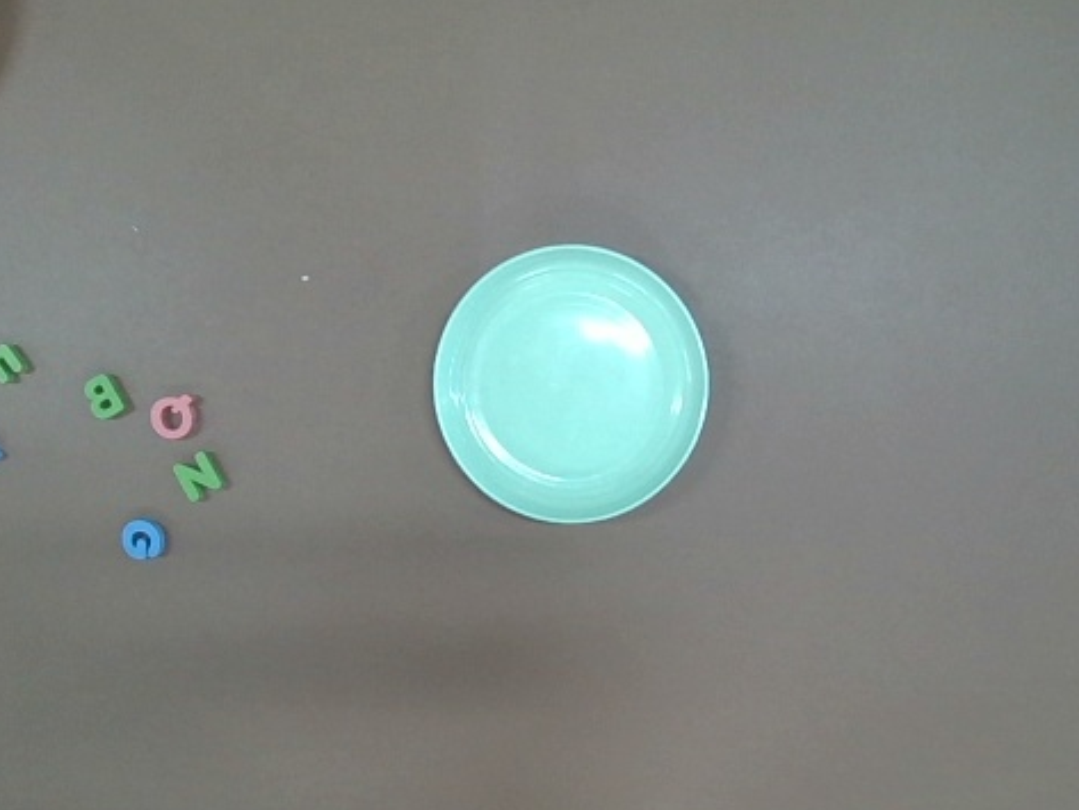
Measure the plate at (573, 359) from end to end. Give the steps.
Real span ≈ 19.6 cm
Endpoints: (571, 247), (571, 521)
Apparent span = 521 - 247 = 274 px
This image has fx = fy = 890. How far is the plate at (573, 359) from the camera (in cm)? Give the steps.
Depth = focal length * real span / apparent span = 890 * 19.6 / 274 = 63.7 cm
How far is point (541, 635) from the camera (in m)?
0.691
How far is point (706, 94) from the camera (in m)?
0.618
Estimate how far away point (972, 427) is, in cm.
64.5
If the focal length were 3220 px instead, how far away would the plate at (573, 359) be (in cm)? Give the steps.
Depth = focal length * real span / apparent span = 3220 * 19.6 / 274 = 230.3 cm
